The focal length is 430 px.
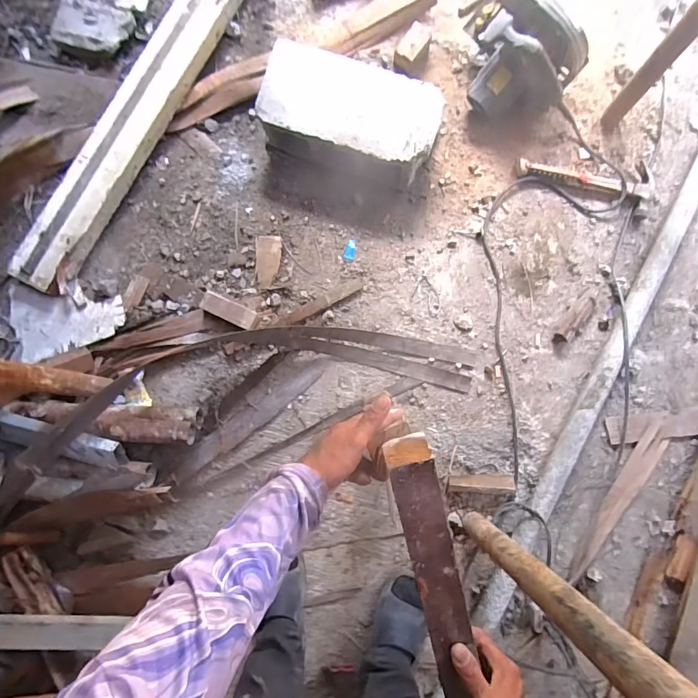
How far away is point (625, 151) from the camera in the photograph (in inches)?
39.61

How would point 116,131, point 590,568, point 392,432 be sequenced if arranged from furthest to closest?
1. point 116,131
2. point 590,568
3. point 392,432

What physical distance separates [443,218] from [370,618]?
89.1 cm

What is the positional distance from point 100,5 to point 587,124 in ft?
3.995

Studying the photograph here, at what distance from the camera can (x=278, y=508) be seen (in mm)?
357

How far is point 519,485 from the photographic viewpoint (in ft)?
2.998

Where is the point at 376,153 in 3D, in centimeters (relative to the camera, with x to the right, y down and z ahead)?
(5.9, -41.6, 91.0)

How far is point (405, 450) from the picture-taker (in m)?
0.409

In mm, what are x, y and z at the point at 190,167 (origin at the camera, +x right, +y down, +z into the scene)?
(-385, -442, 1038)

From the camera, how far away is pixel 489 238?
39.21 inches

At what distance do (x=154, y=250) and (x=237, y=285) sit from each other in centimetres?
21.7

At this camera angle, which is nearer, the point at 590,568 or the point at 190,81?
the point at 590,568

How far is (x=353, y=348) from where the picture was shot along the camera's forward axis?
97.1cm

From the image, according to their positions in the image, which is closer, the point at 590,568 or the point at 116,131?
the point at 590,568

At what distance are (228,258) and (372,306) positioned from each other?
0.355 m

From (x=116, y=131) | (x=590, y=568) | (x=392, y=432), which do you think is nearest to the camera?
(x=392, y=432)

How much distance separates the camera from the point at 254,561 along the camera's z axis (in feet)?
1.077

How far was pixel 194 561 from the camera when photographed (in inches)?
12.48

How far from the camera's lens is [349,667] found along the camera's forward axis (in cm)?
85.5

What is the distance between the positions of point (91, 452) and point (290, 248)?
1.934 ft

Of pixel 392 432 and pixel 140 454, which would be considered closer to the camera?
pixel 392 432

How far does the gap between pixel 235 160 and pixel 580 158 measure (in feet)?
2.703

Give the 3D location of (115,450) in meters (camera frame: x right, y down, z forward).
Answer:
(-0.436, 0.190, 0.797)
